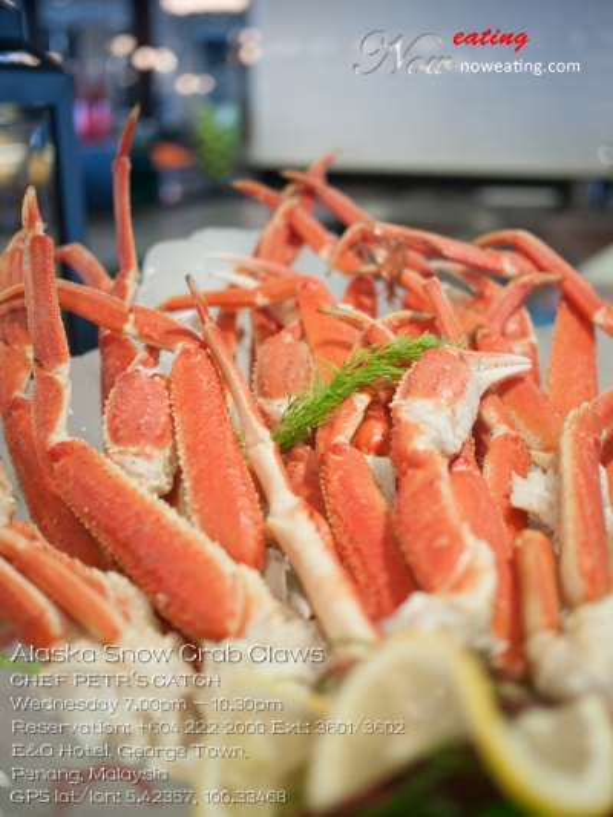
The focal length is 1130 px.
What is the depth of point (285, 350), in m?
0.608
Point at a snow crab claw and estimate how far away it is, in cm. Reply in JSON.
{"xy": [429, 488], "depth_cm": 45.3}
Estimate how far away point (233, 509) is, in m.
0.470
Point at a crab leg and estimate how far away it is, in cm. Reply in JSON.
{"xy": [117, 497], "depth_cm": 47.0}
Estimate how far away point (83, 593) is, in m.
0.441
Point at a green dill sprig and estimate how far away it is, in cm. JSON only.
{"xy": [347, 383], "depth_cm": 54.3}
